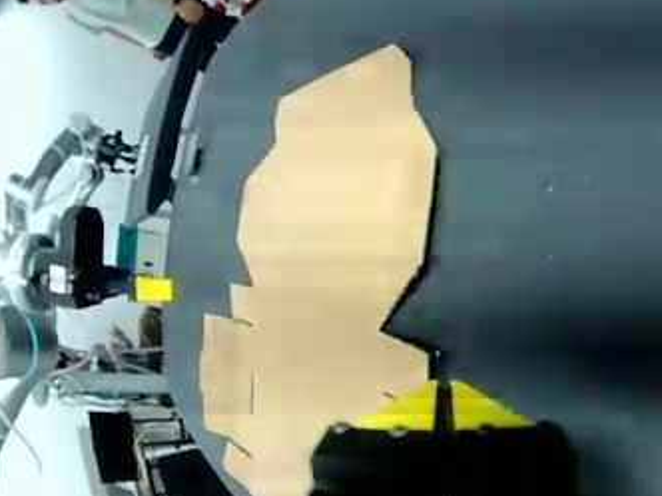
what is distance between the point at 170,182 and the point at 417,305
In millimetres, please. around 1316 millimetres
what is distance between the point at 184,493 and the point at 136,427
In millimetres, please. around 868 millimetres
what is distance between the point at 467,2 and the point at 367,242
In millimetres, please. around 160 millimetres
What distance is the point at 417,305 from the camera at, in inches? around 8.6 inches
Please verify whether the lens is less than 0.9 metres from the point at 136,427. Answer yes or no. no
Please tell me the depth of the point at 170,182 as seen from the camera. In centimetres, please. around 135.8 centimetres
